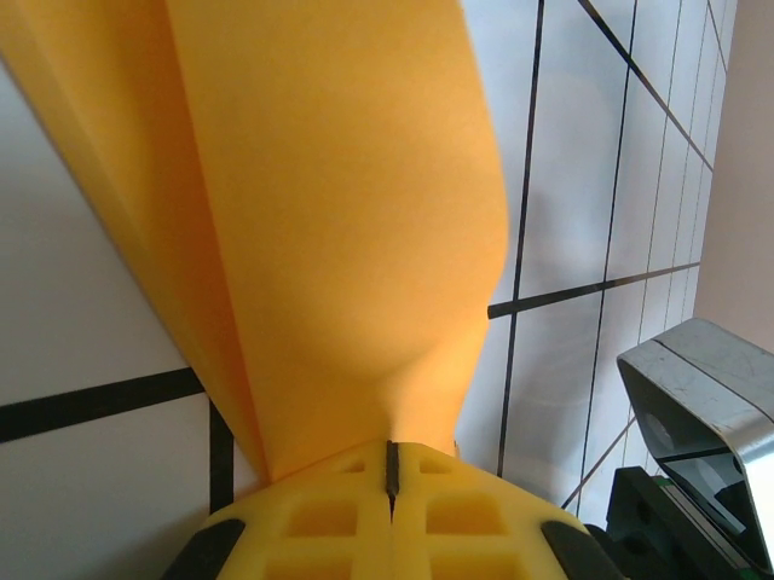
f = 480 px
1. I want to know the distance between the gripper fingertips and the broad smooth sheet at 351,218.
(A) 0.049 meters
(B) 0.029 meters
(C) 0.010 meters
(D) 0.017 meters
(A) 0.049 meters
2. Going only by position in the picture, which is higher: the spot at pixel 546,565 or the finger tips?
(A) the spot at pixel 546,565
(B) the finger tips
(B) the finger tips
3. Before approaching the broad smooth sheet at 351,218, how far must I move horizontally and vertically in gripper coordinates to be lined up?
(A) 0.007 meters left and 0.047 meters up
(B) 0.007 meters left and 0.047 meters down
(A) 0.007 meters left and 0.047 meters up
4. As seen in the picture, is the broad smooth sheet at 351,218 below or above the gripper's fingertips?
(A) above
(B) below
(A) above
